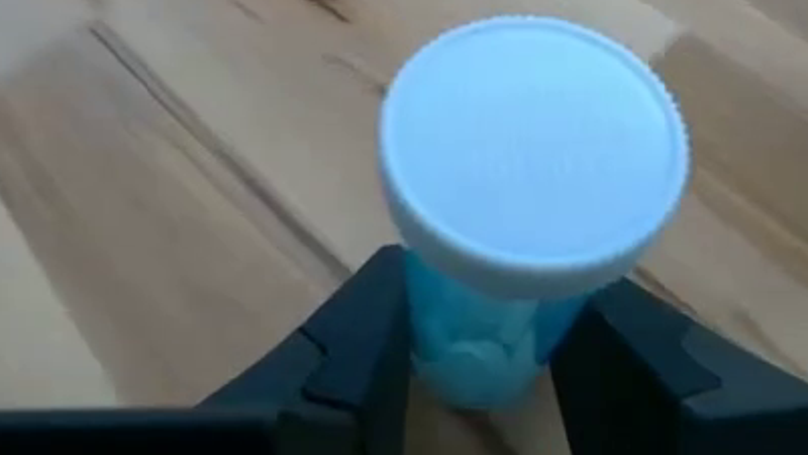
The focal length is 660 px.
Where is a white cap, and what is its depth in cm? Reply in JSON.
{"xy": [534, 140], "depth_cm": 5.5}
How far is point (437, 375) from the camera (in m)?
0.10
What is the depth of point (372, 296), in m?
0.08
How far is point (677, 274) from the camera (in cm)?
11.7
